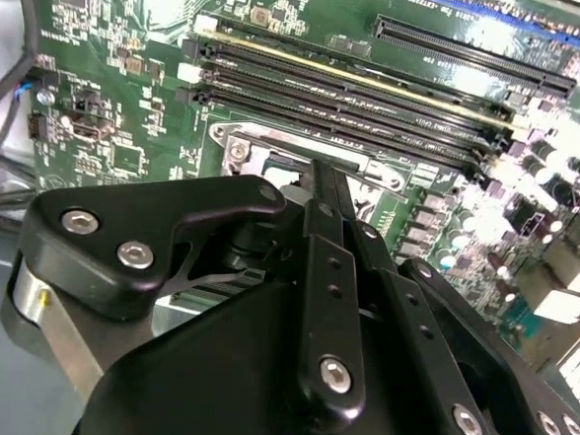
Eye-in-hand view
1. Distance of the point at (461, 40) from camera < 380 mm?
yes
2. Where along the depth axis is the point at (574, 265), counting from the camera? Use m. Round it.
The depth is 0.20 m.
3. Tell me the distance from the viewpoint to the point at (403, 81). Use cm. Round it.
The depth is 18 cm.
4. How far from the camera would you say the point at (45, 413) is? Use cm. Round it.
I'd estimate 18 cm.
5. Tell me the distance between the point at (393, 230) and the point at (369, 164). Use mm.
Straight line: 44 mm.
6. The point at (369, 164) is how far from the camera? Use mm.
Its depth is about 197 mm.
